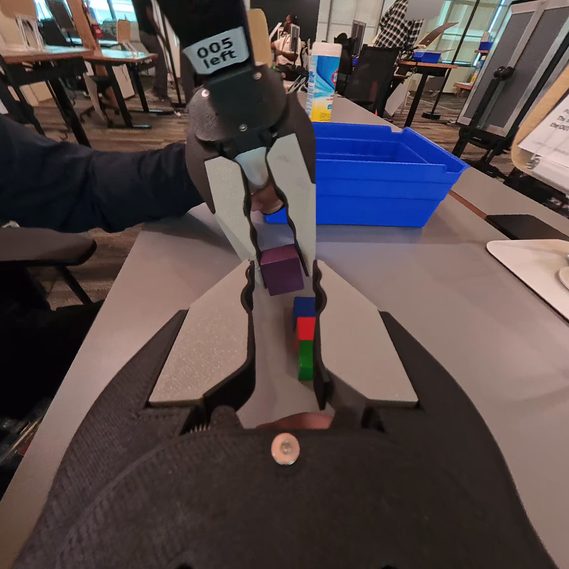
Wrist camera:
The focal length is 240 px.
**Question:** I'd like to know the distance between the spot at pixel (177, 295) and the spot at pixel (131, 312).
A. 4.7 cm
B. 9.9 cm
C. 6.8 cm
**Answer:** A

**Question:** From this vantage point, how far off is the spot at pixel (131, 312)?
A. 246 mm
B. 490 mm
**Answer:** A

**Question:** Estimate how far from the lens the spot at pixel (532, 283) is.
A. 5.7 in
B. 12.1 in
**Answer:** B

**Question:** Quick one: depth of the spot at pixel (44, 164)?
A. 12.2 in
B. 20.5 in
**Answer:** A

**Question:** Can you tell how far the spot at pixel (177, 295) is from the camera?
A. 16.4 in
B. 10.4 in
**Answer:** B

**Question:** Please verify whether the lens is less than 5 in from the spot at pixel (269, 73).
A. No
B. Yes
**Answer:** A

